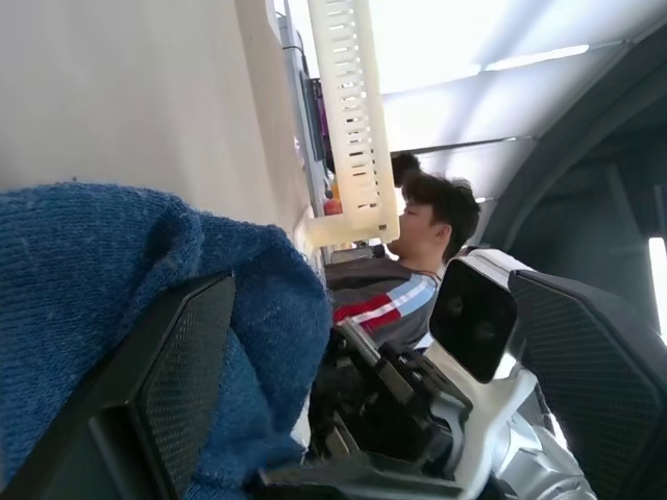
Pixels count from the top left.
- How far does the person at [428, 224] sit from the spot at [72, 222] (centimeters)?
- 90.9 centimeters
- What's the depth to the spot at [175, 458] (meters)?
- 0.067 meters
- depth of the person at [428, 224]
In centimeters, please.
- 93.7 centimeters
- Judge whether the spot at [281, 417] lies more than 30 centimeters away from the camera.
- No
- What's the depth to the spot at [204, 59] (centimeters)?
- 19.4 centimeters
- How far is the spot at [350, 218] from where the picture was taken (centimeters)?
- 39.2 centimeters
